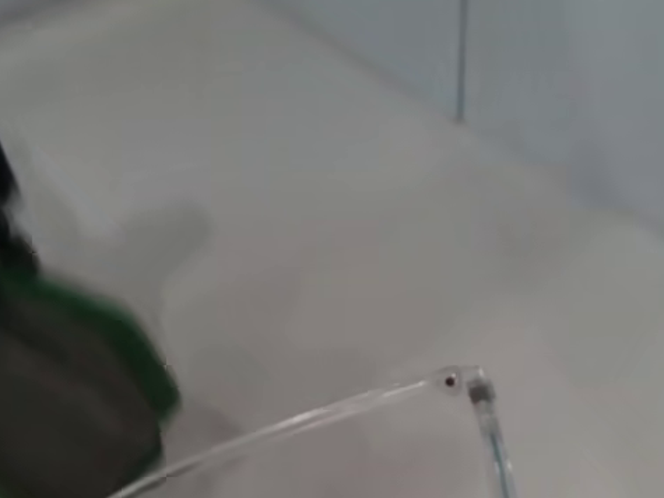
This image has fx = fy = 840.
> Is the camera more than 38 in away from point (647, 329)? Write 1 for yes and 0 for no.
0
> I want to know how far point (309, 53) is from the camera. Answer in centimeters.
That's 78.1 cm.
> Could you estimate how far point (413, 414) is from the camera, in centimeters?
48.2 cm or so.
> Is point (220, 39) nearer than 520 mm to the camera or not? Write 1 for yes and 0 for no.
0
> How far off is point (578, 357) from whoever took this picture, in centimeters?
Roughly 50.9 cm.
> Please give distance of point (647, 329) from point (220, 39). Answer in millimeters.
I get 482 mm.
